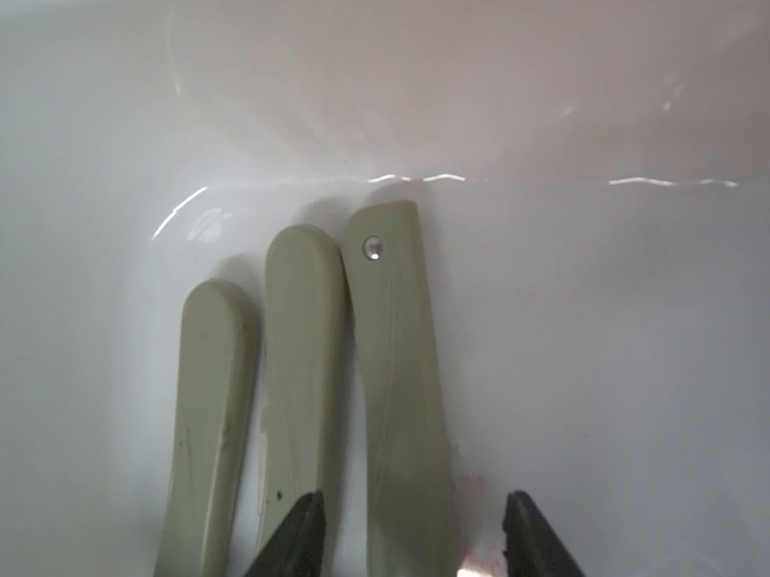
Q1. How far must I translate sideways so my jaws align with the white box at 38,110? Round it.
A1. 0.08 m left.

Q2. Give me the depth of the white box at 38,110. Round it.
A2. Approx. 0.08 m.

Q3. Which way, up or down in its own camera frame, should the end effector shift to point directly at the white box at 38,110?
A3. Up.

